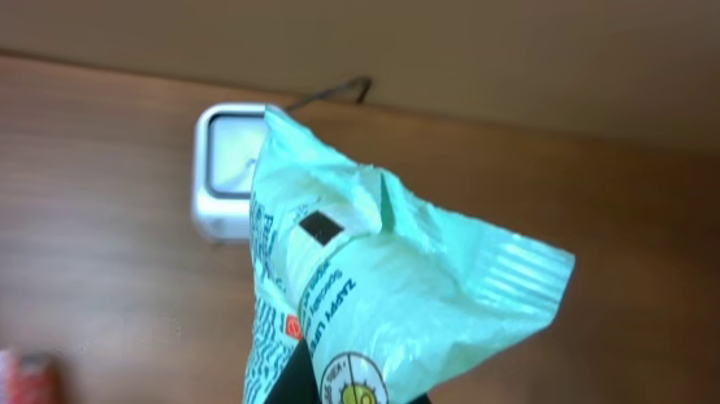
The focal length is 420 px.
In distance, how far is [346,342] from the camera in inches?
2.71

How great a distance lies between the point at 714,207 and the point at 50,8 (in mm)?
770

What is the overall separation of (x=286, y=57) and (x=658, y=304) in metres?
0.477

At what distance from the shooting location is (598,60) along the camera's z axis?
39.3cm

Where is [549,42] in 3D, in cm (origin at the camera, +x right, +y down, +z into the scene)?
(17.0, -14.4, 38.0)

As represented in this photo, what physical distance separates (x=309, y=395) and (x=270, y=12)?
15.45 inches

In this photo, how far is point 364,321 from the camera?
0.231 feet

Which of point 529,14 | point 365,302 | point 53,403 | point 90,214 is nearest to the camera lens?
point 365,302

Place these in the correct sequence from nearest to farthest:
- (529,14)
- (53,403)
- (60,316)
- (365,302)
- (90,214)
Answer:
(365,302) < (529,14) < (53,403) < (60,316) < (90,214)

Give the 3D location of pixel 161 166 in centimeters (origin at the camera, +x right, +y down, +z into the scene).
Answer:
(-22.6, -4.0, 47.3)

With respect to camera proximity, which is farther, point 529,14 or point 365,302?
point 529,14

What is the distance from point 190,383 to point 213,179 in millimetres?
195

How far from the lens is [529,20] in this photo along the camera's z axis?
14.12 inches

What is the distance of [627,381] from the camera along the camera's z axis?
423 millimetres

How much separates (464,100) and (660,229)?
26.8 cm

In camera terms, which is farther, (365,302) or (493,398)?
(493,398)

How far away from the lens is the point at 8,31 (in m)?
0.470

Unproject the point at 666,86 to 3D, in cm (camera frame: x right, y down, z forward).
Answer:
(29.9, -11.3, 41.4)

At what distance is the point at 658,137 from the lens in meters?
0.499

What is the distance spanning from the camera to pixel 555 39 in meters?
0.375

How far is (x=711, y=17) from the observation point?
0.334 meters

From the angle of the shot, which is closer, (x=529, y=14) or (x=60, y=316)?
(x=529, y=14)

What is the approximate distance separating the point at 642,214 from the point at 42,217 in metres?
0.670
